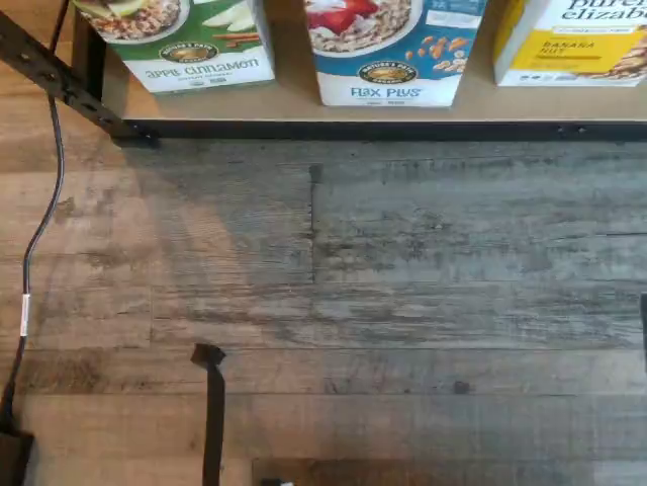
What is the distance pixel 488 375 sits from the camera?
2.089 feet

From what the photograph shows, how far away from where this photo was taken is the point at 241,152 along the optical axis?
0.679 m

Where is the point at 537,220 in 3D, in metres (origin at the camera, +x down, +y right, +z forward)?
(-0.036, 0.217, 0.649)

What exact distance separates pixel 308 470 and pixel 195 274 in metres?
0.241

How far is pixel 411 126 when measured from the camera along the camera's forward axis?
609mm

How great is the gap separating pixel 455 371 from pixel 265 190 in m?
0.281

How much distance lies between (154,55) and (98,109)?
0.092m

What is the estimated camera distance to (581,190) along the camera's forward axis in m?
0.648

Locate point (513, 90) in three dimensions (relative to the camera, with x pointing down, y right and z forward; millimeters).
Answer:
(-156, 173, 586)

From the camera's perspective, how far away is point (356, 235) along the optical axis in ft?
2.166

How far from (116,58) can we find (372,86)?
267 millimetres

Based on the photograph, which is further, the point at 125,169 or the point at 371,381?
the point at 125,169

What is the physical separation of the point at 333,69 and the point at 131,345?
37.1 centimetres

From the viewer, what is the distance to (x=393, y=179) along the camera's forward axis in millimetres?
664

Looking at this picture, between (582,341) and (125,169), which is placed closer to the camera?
(582,341)

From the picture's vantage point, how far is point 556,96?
0.582m

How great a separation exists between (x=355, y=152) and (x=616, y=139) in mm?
272

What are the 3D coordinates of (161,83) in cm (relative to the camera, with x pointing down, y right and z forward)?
(-16.0, -16.1, 57.8)

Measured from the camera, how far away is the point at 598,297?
63.6 centimetres

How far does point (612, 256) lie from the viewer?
2.095 ft
